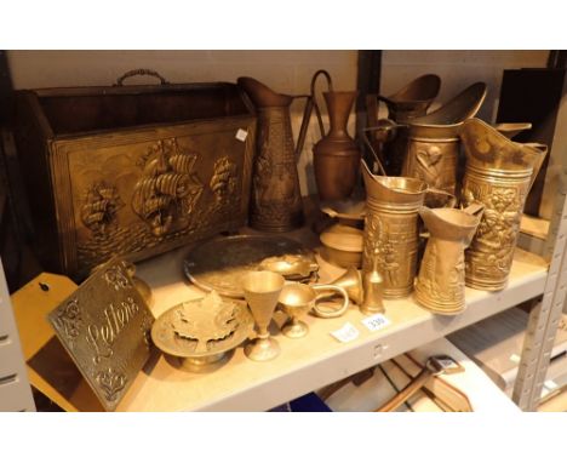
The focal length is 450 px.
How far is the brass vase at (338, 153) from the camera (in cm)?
99.2
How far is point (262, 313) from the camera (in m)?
0.627
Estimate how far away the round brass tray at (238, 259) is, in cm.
86.2
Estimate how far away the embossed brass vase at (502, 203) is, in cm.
73.2
